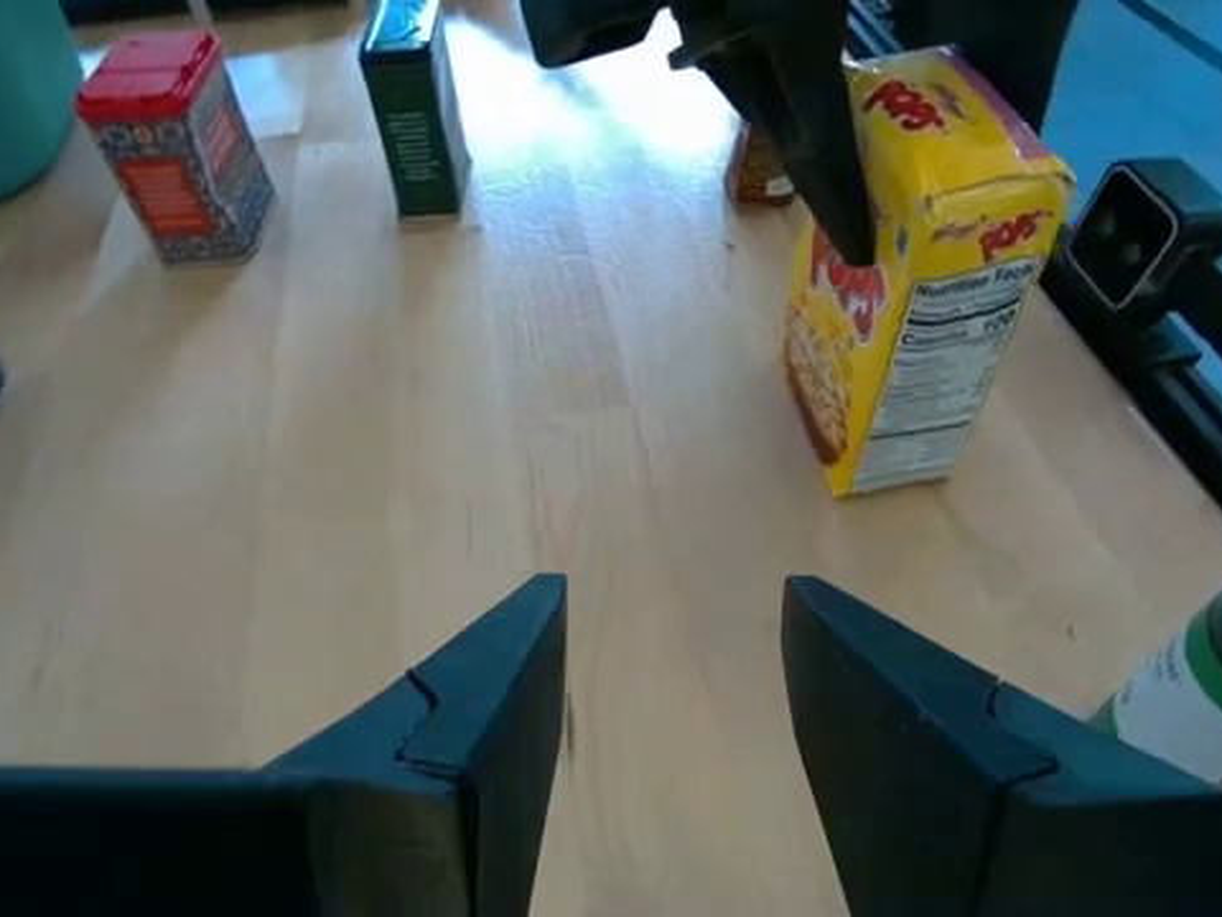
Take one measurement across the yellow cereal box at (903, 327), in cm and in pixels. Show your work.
Physical size ≈ 12.9 cm
Edges: (858, 490), (974, 73)
Size in the image = sqrt((974 - 858)^2 + (490 - 73)^2) = 433 px
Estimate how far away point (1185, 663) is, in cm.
18.5
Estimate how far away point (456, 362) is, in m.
0.341
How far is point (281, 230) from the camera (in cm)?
40.6
